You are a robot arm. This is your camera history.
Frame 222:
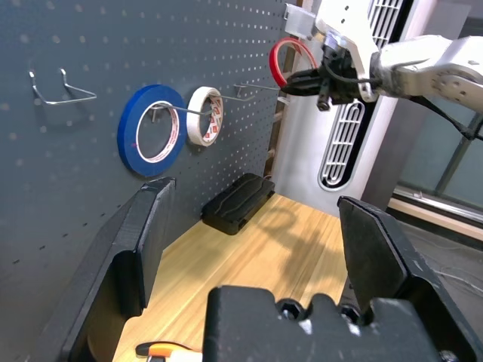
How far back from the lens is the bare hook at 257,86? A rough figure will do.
~626mm

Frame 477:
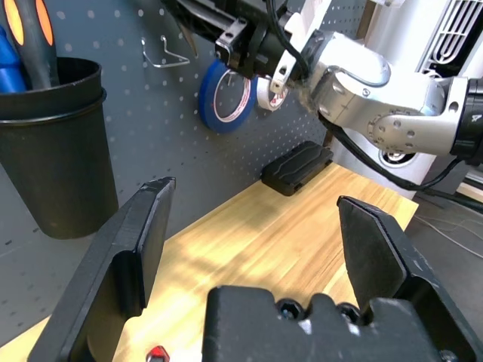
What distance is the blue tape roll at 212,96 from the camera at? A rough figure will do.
~393mm

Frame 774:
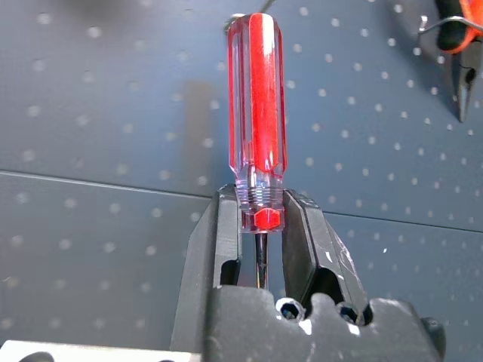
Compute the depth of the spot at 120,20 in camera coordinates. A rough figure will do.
~170mm

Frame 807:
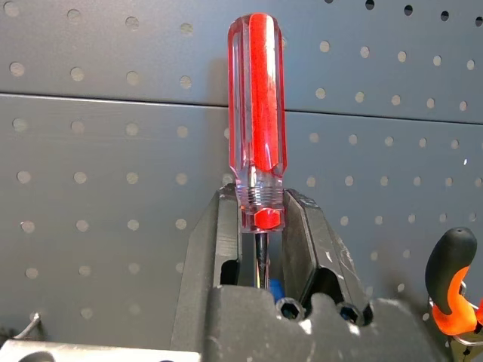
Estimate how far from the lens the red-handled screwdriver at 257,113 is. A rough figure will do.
~114mm

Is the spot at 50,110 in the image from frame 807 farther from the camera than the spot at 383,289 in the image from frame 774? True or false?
false

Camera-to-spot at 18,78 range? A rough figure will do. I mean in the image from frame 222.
~231mm

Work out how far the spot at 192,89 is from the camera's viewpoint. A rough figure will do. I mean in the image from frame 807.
~146mm

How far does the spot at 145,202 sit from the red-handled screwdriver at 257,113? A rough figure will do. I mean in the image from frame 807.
~76mm

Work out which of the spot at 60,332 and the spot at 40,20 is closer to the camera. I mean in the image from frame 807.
the spot at 40,20

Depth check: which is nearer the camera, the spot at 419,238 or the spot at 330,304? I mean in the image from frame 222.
the spot at 330,304

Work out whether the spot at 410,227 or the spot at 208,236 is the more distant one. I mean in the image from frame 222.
the spot at 410,227

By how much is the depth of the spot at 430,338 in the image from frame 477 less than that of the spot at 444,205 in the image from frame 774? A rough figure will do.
177mm

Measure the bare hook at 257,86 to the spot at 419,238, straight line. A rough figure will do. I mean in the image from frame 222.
~1544mm

